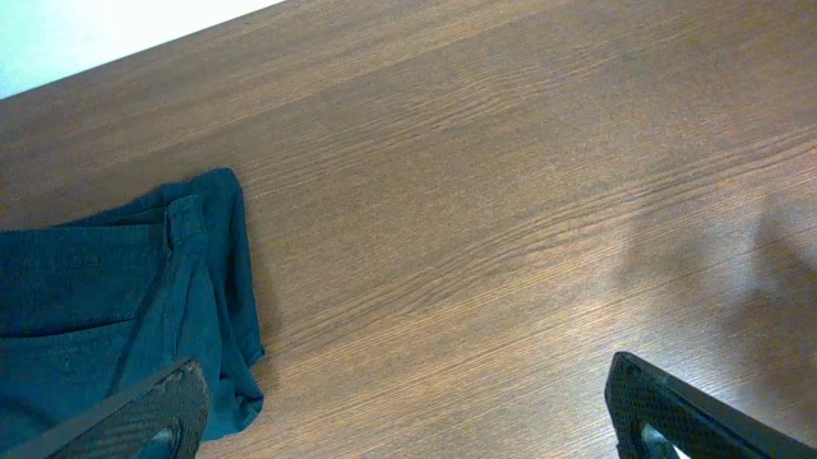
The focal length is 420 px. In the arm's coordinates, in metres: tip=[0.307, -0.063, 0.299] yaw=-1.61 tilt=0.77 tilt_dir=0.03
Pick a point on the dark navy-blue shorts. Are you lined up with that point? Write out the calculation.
Dark navy-blue shorts: pixel (115, 306)
Spot straight below the gripper: (429, 366)
Error right in the image: about -0.290 m
Error up in the image: about 0.050 m
Image right, in the arm's axes = (cos(yaw), sin(yaw)) = (cos(-1.61), sin(-1.61)) = (-0.039, -0.999)
Image up, in the arm's axes = (-sin(yaw), cos(yaw)) = (0.999, -0.039)
Move = error right * image right + error up * image up = -0.290 * (-0.039, -0.999) + 0.050 * (0.999, -0.039) = (0.061, 0.288) m
Target = tip + move = (0.307, -0.063) + (0.061, 0.288) = (0.368, 0.225) m
Length of the move = sqrt(0.061^2 + 0.288^2) = 0.294 m
Lined up (within 0.02 m)? 0.294 >= 0.02, so no
